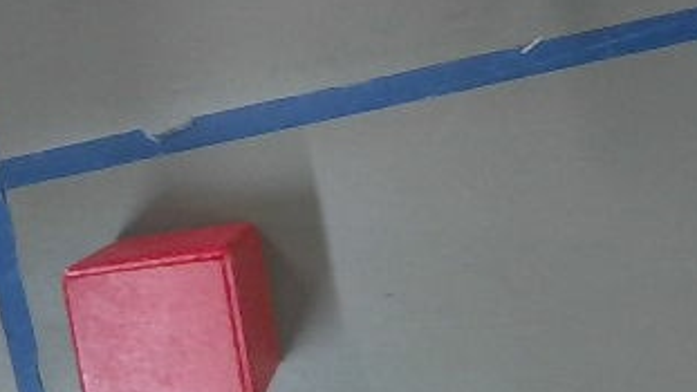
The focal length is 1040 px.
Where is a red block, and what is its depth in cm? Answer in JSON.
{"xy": [173, 323], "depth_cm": 28.9}
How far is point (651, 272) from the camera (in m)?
0.331
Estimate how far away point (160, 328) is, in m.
0.289
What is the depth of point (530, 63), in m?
0.327
